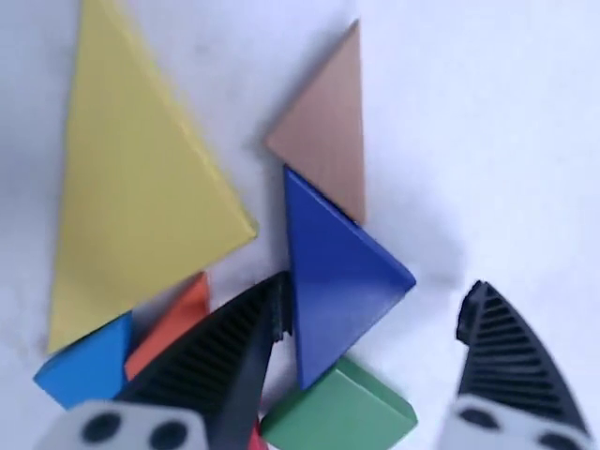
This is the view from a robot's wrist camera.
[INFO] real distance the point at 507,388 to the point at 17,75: 12 centimeters
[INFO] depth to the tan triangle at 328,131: 10 centimeters
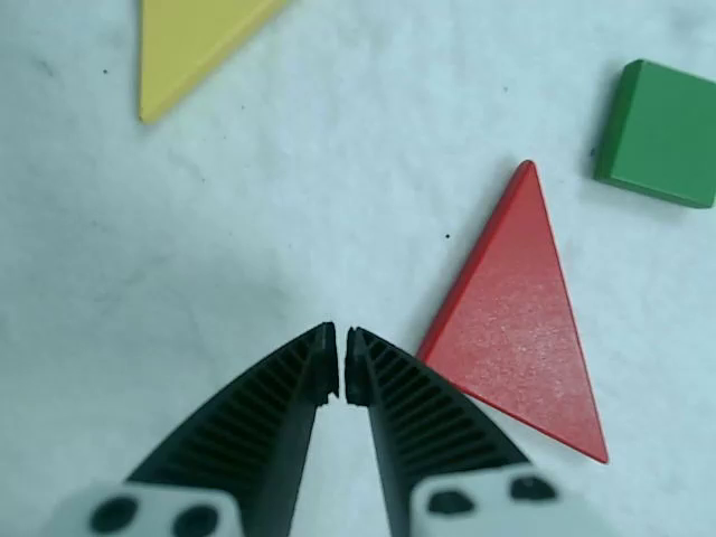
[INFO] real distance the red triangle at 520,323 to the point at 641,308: 4 centimeters
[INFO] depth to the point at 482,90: 14 centimeters
